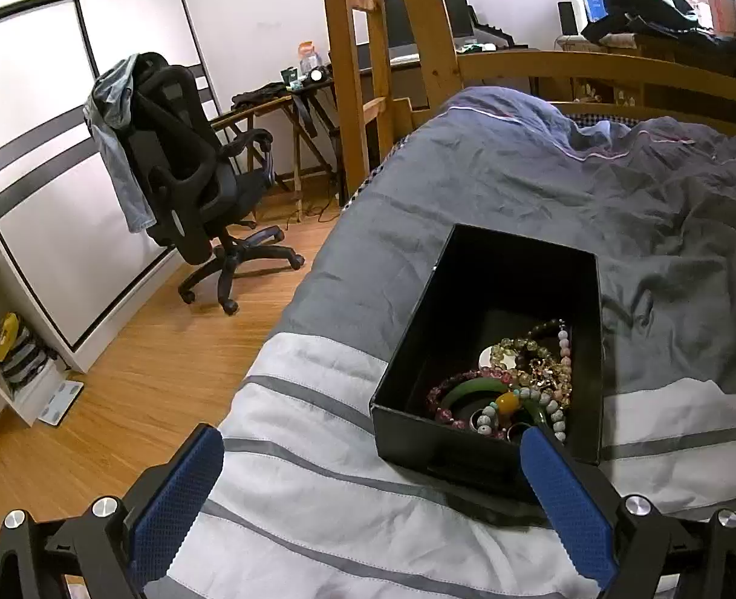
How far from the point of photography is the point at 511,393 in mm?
222

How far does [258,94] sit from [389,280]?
1802mm

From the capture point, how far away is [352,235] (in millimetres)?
372

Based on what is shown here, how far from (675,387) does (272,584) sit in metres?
0.28

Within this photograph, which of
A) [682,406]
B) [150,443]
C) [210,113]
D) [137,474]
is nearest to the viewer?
[682,406]

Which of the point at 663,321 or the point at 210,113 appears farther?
the point at 210,113

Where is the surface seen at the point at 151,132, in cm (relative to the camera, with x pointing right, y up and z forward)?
(-77.8, 61.7, 108.8)

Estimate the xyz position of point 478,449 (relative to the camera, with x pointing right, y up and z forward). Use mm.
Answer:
(53, -71, 163)

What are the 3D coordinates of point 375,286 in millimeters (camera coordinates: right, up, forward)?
(6, 11, 310)

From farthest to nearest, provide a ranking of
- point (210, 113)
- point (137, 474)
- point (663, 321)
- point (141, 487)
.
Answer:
point (210, 113)
point (137, 474)
point (663, 321)
point (141, 487)

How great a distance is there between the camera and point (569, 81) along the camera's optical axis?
5.143 feet

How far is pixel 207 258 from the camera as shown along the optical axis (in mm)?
1383

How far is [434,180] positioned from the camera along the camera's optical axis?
1.404 feet

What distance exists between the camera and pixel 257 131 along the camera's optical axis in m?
1.40

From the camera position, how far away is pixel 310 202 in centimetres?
224.1

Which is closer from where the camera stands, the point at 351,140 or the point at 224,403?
the point at 351,140

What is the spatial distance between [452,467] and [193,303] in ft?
5.49

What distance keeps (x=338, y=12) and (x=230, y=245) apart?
1216 mm

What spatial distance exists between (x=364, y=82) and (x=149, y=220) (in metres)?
1.24

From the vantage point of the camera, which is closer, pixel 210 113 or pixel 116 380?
pixel 116 380

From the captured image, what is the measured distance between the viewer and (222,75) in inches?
84.87

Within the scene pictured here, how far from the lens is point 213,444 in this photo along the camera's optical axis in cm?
9.8

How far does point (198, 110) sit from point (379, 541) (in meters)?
1.37
